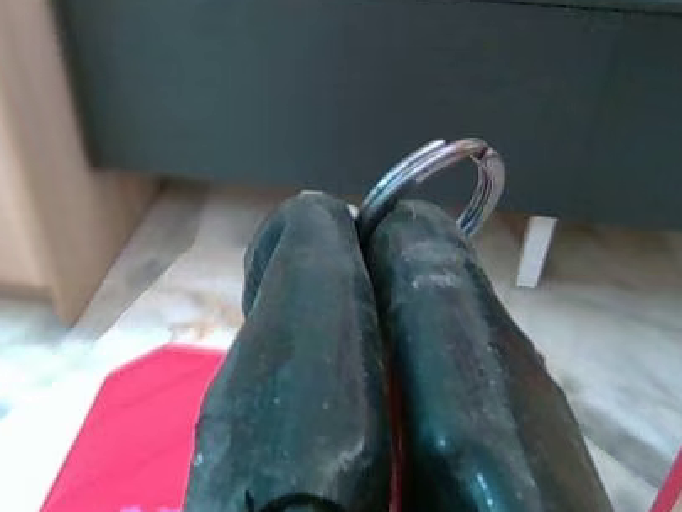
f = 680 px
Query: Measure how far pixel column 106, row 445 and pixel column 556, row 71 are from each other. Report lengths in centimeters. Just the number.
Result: 74.5
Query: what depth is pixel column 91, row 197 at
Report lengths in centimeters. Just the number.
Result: 114.4
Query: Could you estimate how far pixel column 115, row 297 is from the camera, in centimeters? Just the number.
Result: 121.1
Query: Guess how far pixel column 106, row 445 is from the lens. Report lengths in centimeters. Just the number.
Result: 46.1
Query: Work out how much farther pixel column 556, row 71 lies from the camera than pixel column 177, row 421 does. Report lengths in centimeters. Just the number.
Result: 43.6
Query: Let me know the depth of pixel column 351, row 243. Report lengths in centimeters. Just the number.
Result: 7.7
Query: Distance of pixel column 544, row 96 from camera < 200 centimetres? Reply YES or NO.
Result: YES
